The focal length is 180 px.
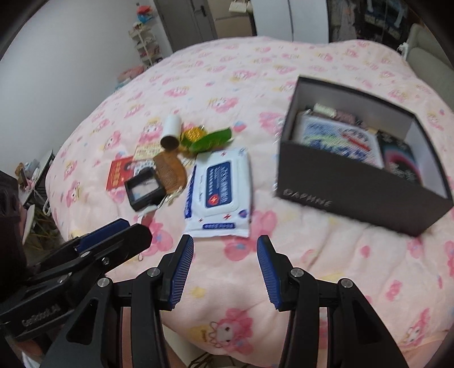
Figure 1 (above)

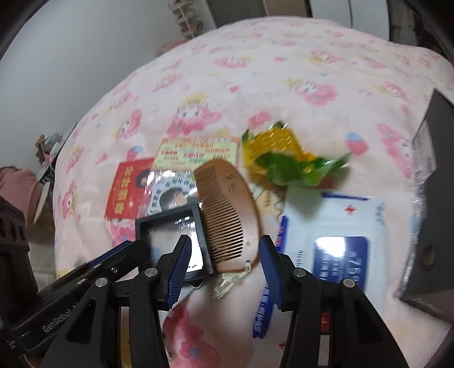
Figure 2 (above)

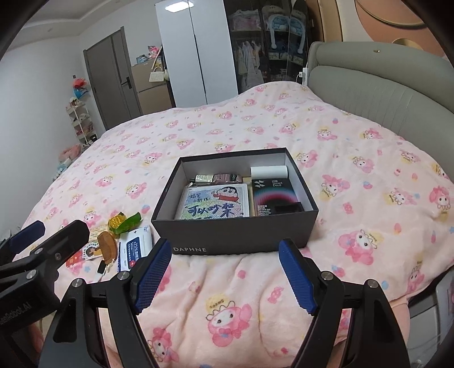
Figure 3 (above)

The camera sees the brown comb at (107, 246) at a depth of 14.9 in.
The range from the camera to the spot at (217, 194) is 16.9 in.
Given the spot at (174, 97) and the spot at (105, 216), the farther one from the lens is the spot at (174, 97).
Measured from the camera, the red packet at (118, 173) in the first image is 13.5 in away.
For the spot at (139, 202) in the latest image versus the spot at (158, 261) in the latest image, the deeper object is the spot at (139, 202) in the latest image.
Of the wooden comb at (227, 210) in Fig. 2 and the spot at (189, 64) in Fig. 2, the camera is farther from the spot at (189, 64) in Fig. 2.
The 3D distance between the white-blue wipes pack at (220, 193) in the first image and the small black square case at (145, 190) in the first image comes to 6.2 in.
